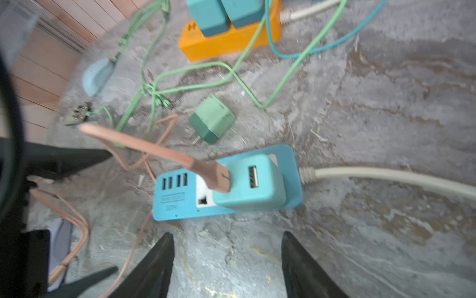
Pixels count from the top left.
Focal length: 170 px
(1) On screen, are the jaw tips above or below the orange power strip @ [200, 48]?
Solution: below
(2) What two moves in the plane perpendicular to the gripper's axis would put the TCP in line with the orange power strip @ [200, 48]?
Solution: left by 4.5 centimeters, up by 10.0 centimeters
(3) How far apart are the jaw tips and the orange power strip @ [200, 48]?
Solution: 25.5 centimeters
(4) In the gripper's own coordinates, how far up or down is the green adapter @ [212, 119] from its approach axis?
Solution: up by 2.7 centimeters
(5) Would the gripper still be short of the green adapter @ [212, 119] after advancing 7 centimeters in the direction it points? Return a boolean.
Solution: true
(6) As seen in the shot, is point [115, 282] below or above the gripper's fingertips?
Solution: below
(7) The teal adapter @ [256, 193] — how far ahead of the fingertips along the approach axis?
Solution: 1.5 centimeters
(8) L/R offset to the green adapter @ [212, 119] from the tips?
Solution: left by 2.1 centimeters
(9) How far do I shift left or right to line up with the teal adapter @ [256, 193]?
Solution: right by 1.6 centimeters
